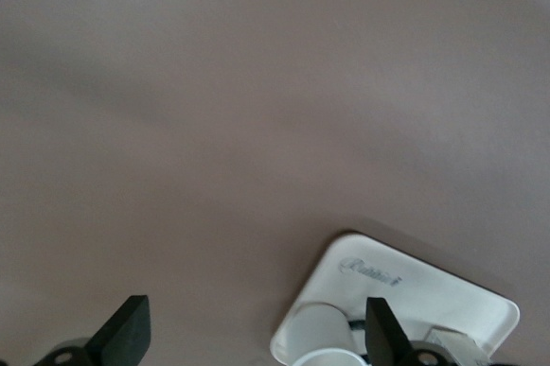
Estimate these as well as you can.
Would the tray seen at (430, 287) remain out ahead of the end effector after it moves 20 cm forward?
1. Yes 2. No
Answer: 1
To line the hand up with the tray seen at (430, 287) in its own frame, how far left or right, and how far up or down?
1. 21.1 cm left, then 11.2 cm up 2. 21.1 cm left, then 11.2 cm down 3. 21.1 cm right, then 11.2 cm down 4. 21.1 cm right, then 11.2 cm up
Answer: 3
